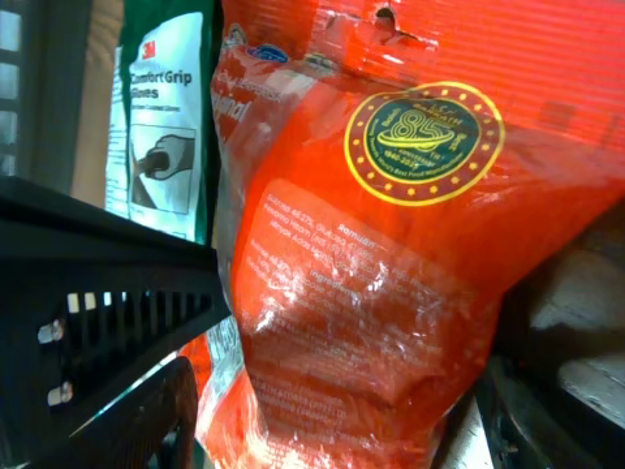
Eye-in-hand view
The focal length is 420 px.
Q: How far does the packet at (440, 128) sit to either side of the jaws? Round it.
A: Close to 2 centimetres right.
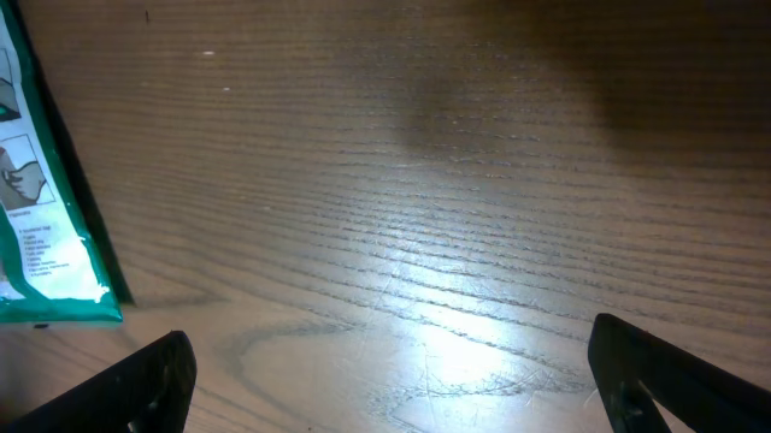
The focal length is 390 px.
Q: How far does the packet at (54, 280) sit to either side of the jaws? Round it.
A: Close to 21 centimetres left.
